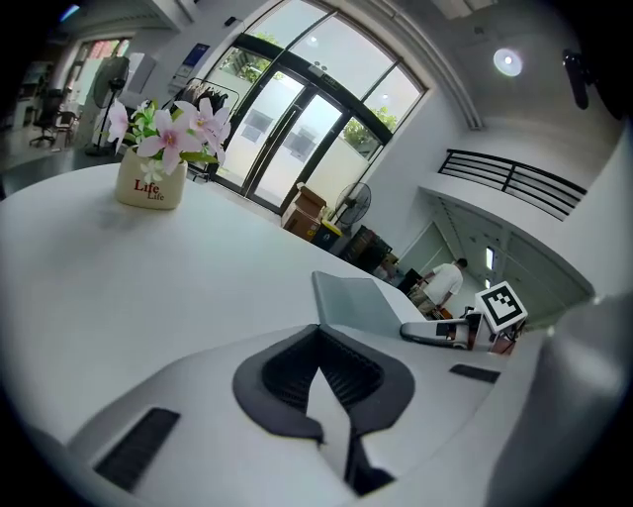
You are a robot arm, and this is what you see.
[request] Give me the range from the camera to the surface at x=286, y=260. Measure in m. No need to be exact.
[reply] Roughly 0.3 m from the viewpoint.
[request] Give me the range from the camera to the surface at x=412, y=280. Measure in m. No need to be exact.
[reply] Roughly 4.0 m from the viewpoint.
[request] Give me the range from the camera to the surface at x=354, y=143. Measure in m. No need to be exact.
[reply] Roughly 2.5 m from the viewpoint.
[request] Give me the range from the camera to the surface at x=388, y=151. Measure in m. No need to be exact.
[reply] Roughly 2.4 m from the viewpoint.
[request] Give me the range from the camera to the surface at x=303, y=171. Measure in m. No need to be exact.
[reply] Roughly 2.6 m from the viewpoint.
[request] Give me the range from the camera to the surface at x=434, y=218. Measure in m. No need to be exact.
[reply] Roughly 3.4 m from the viewpoint.
